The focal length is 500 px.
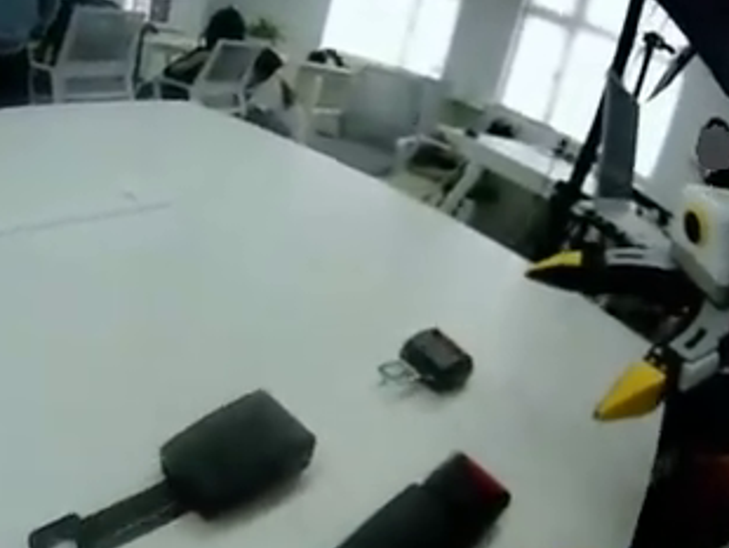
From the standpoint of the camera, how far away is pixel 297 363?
1.157ft

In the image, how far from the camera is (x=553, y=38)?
4089 millimetres

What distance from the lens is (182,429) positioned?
26.1 centimetres

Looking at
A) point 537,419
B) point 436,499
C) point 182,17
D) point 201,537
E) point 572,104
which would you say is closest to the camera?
point 201,537

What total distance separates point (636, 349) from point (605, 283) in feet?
1.178

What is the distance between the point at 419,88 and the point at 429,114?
0.179m

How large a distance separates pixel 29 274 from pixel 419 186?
8.018 ft

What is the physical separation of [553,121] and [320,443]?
4596mm

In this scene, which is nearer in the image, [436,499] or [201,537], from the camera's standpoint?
[201,537]

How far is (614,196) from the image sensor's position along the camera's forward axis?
2.953ft

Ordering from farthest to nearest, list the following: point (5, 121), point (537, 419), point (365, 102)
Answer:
point (365, 102), point (5, 121), point (537, 419)

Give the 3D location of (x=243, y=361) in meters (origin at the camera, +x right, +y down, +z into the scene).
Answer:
(-0.083, 0.061, 0.334)

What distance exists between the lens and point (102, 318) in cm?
32.0

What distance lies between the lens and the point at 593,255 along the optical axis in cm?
35.3

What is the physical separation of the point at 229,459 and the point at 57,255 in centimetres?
26.8

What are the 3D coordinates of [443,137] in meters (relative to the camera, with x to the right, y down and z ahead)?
(0.467, -0.764, 2.729)

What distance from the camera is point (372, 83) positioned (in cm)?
302.9

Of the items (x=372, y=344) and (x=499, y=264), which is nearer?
(x=372, y=344)

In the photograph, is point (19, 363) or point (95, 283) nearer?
point (19, 363)

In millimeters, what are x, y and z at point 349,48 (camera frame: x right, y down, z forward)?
(-60, -2500, 5139)

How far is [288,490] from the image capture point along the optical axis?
25.1cm

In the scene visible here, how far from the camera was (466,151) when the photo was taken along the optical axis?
2421 millimetres

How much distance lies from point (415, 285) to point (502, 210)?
206.6 cm
